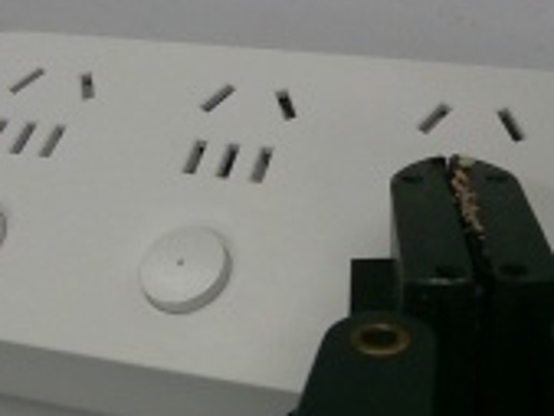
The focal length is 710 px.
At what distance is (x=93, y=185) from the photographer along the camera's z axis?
5.11 inches

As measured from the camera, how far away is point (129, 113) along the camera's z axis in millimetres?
138

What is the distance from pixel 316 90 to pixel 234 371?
5.4 centimetres

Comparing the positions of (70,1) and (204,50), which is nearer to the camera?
(204,50)

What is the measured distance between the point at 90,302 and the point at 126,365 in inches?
0.49

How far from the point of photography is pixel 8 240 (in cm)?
12.7

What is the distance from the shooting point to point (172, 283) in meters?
0.114

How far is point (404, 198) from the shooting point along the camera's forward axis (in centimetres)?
8.9

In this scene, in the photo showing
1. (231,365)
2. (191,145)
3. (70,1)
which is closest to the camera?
(231,365)

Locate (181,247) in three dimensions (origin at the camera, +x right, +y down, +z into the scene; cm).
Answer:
(-1.5, 0.6, 11.7)

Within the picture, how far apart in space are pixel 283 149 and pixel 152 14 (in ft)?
0.307

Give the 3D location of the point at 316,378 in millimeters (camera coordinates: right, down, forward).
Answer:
(4, 15, 66)

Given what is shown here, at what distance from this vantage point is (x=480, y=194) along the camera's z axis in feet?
0.284

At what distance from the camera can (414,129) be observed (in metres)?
0.122

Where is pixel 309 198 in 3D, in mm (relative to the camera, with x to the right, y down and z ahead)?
(6, -2, 119)

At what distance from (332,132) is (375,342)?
0.061 meters

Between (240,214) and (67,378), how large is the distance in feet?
0.126

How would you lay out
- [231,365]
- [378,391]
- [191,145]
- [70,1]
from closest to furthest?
[378,391] < [231,365] < [191,145] < [70,1]

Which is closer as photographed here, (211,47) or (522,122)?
(522,122)

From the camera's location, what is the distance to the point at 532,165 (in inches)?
4.46

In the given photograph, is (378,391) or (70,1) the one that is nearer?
(378,391)

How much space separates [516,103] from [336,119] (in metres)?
0.032

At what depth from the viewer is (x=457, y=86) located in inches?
4.93
